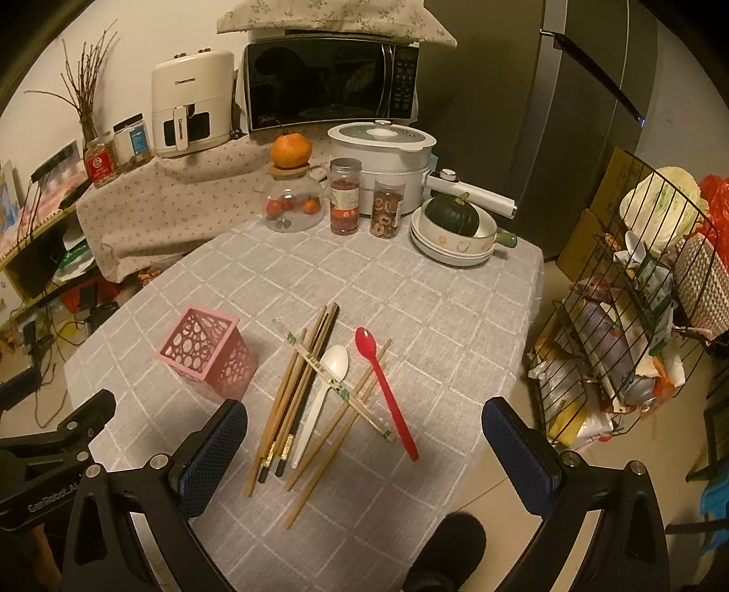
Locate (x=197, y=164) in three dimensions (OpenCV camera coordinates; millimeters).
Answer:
(-444, -412, 556)

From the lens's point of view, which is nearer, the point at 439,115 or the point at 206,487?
the point at 206,487

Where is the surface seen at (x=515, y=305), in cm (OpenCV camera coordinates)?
(26.7, -2.7, 45.3)

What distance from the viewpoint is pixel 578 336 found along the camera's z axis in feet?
1.50

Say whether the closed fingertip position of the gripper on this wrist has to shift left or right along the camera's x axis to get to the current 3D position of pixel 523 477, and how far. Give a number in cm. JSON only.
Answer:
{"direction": "right", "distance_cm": 4.9}

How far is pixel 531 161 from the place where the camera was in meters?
0.55

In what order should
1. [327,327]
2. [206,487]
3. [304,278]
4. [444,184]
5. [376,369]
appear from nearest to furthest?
[206,487], [376,369], [327,327], [304,278], [444,184]

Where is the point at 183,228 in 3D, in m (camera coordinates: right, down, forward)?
(-0.517, -0.261, 0.644)

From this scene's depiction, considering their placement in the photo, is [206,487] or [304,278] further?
[304,278]

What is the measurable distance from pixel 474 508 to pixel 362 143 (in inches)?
29.84

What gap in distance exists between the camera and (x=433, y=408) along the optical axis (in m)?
0.33

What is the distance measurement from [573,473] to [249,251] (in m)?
0.56

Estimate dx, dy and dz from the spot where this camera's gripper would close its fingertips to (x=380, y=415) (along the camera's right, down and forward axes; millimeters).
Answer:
(16, 78, 194)

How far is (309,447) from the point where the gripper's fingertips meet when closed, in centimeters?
20.6

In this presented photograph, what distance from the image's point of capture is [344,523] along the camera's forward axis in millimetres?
238

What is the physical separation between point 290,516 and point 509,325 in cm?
42.0

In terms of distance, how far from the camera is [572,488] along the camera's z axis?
0.05m

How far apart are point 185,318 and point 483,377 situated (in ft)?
1.28

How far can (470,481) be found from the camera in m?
0.50

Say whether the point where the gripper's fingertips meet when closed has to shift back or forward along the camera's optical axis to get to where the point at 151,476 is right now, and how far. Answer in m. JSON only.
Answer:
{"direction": "back", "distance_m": 0.075}

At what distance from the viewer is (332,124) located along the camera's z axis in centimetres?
63.3

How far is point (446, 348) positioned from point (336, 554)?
305mm

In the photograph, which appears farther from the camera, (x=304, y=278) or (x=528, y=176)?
(x=528, y=176)

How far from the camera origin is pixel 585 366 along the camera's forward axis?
42.8cm

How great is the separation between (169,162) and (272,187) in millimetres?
369

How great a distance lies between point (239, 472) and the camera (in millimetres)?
262

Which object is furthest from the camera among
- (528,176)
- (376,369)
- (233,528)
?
(528,176)
